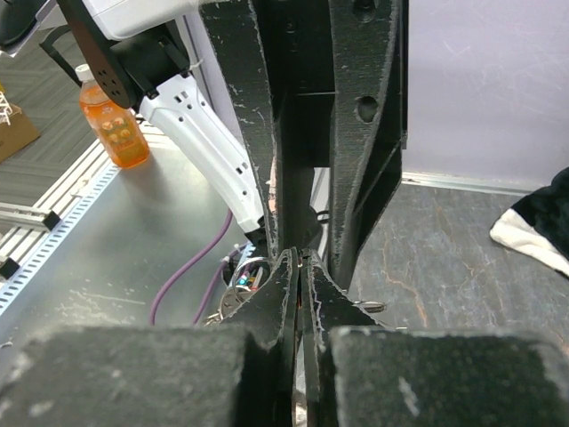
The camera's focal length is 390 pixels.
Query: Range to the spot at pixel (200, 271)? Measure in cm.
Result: Estimated at 61.3 cm.
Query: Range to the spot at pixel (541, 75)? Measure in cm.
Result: Estimated at 55.4 cm.
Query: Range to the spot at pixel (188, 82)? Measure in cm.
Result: Estimated at 44.2 cm.
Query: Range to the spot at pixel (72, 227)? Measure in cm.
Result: Estimated at 72.0 cm.
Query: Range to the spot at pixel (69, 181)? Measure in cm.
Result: Estimated at 81.1 cm.
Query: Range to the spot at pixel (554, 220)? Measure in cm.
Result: Estimated at 54.5 cm.
